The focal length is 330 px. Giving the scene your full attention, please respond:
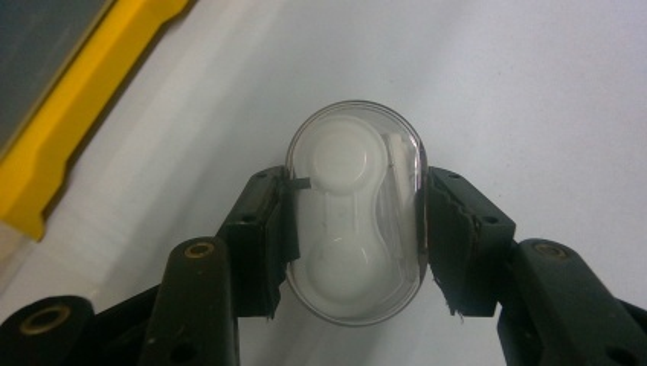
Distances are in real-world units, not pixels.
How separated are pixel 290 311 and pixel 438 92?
0.115 m

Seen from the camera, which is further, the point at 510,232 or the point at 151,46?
the point at 151,46

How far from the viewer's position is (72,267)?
0.146m

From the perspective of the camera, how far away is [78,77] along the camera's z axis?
13.4 centimetres

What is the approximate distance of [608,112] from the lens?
0.462 ft

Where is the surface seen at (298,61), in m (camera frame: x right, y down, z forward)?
(-0.012, -0.057, 0.156)

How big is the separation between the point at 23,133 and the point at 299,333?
0.446 ft

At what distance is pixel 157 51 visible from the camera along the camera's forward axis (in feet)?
0.533

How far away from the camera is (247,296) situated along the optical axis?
74mm

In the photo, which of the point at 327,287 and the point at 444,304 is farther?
the point at 444,304

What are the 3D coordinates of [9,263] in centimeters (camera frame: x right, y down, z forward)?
(-13.7, 3.5, 14.4)

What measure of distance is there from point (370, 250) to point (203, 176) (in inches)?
3.80

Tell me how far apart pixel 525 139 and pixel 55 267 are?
0.214 meters

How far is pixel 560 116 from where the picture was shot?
0.142 metres

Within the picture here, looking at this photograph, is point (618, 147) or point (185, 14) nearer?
point (618, 147)

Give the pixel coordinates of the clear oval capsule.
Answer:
(354,221)

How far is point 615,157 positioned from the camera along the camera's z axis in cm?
13.7

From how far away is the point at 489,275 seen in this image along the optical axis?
69 mm
